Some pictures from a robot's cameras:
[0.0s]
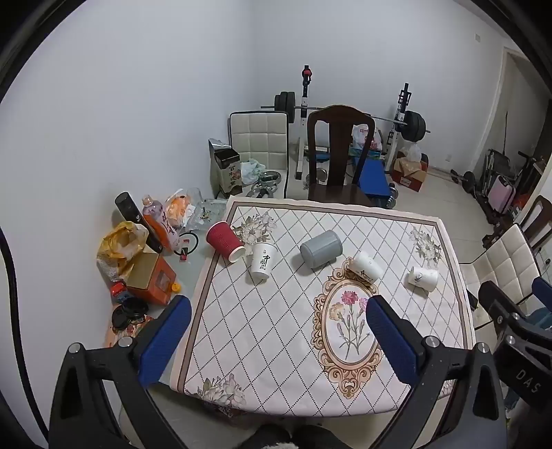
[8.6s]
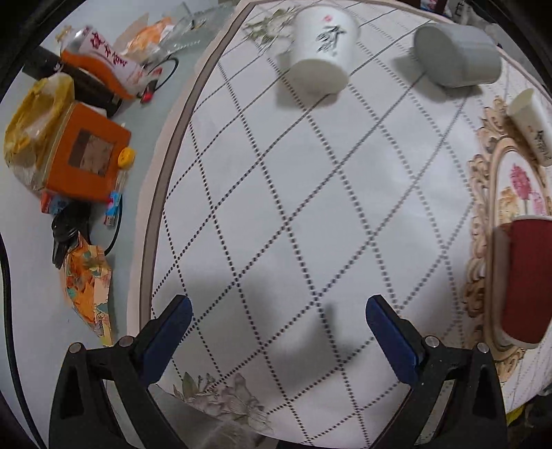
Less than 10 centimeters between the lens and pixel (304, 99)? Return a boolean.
False
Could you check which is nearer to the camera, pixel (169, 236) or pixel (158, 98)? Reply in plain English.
The closer one is pixel (169, 236).
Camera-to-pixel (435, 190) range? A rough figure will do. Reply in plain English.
Roughly 14 centimeters.
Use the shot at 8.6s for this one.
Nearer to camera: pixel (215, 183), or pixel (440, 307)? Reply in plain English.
Looks like pixel (440, 307).
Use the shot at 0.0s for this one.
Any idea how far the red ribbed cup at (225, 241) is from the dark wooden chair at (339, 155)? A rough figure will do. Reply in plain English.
Straight line: 99 centimeters.
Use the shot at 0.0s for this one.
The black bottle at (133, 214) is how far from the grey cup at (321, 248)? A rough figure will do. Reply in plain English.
About 57 centimeters.
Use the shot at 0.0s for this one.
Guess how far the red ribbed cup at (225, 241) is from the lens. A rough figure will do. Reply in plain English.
62 centimeters.
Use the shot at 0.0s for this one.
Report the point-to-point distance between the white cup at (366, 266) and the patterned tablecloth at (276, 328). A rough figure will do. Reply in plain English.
Around 30 centimeters, point to point.
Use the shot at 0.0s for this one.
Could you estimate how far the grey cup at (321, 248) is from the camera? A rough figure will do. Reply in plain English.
Depth: 59 centimeters.
